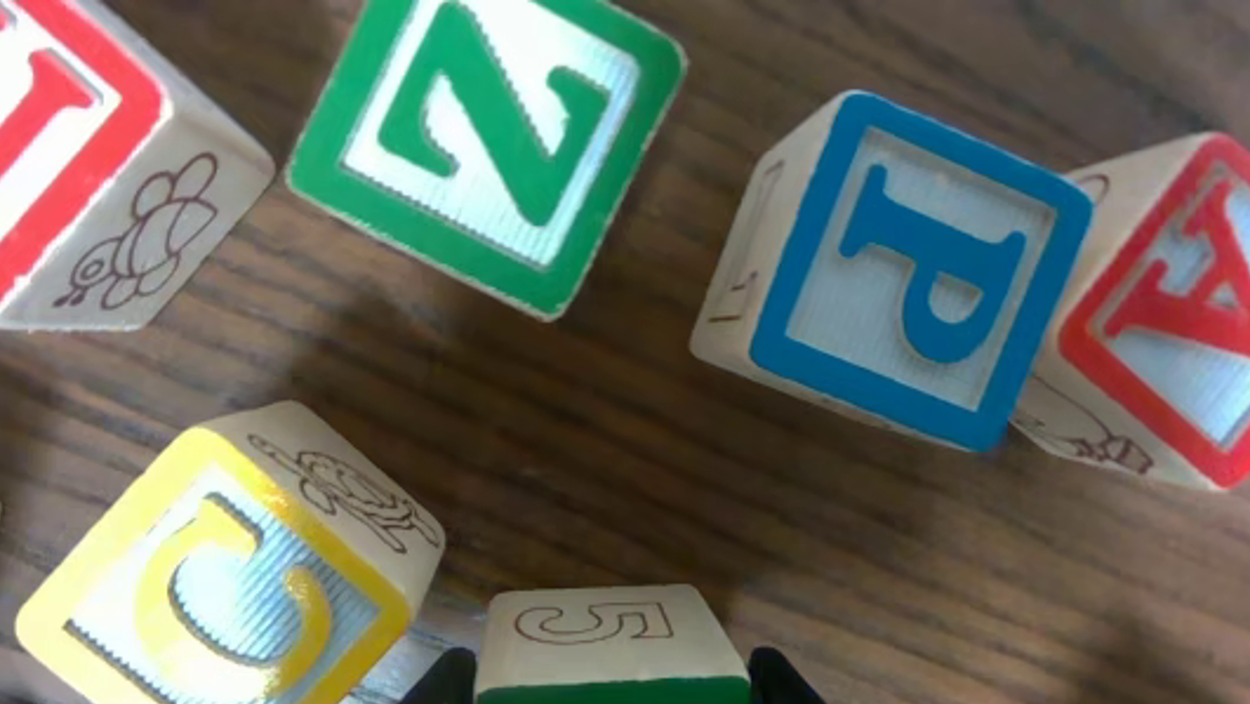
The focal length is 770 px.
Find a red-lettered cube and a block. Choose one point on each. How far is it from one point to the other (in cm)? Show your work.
Red-lettered cube: pixel (1197, 340), depth ≈ 8.2 cm
Block: pixel (234, 592), depth ≈ 7.6 cm
Offset in the image plane ≈ 10.4 cm
Depth offset = 8.2 - 7.6 = 0.6 cm
Distance = sqrt(offset in the image plane^2 + depth offset^2) = sqrt(10.4^2 + 0.6^2) = 10.4 cm
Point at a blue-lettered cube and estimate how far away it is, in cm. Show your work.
Location: (909, 234)
Edge pixels: (836, 408), (951, 127)
Apparent size = sqrt((951 - 836)^2 + (408 - 127)^2) = 304 px
True size ≈ 3.1 cm
Depth = focal length * true size / apparent size = 770 * 3.1 / 304 = 7.9 cm
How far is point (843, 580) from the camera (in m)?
0.11
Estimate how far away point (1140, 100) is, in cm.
10.9
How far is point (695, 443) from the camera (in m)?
0.11
